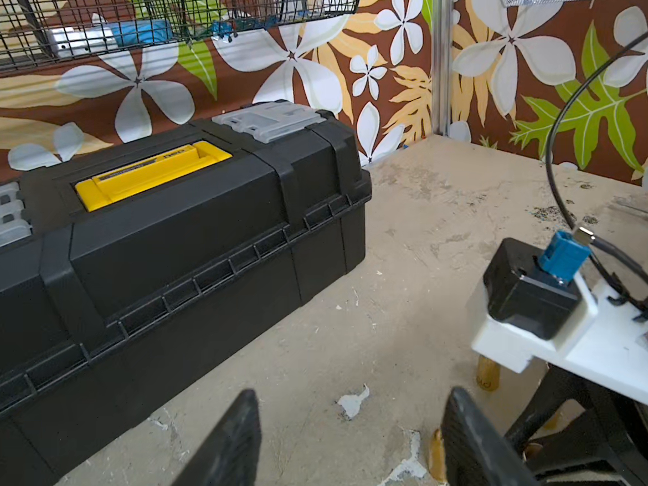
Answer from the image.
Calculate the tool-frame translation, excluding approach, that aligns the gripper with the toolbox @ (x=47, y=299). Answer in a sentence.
The gripper should go 0.208 m left and 0.082 m down.
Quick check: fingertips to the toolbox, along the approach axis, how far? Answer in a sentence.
I'd say 0.133 m.
